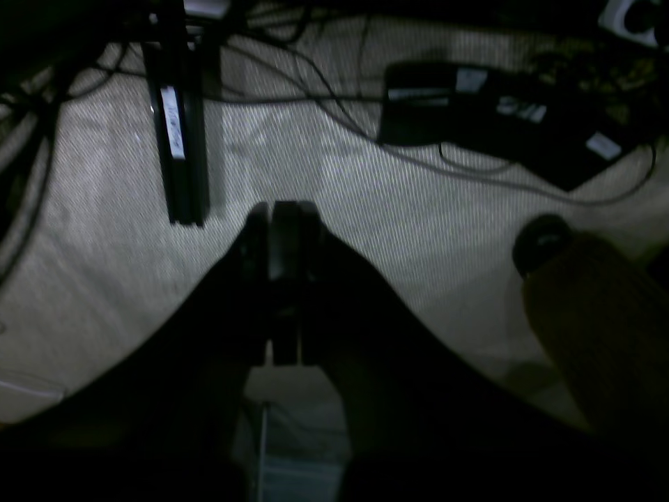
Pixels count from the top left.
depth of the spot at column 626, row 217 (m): 0.77
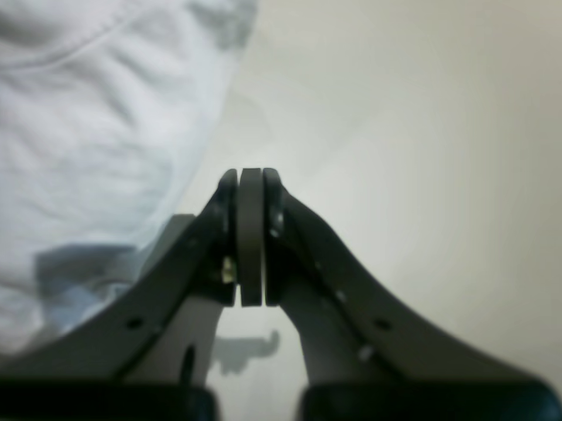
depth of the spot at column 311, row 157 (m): 0.23
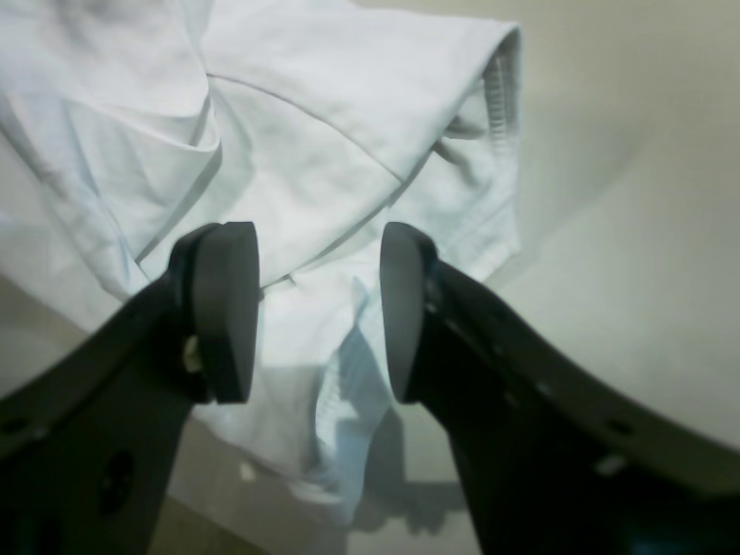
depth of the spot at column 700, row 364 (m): 0.21
